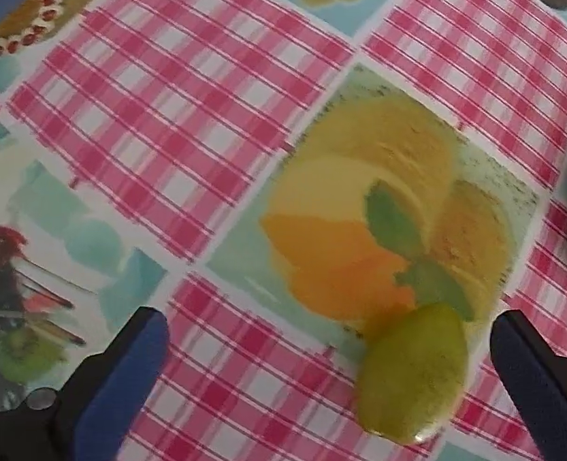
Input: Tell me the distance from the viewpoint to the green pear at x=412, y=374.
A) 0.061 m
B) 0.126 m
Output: B
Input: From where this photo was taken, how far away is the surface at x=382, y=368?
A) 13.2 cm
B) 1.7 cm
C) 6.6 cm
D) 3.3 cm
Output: A
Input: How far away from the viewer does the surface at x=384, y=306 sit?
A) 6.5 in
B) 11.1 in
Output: A
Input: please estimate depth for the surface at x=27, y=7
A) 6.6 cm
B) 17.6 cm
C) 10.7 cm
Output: B
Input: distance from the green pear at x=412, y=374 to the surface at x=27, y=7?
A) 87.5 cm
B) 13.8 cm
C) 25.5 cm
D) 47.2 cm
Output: C
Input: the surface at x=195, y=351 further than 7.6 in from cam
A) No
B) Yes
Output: A
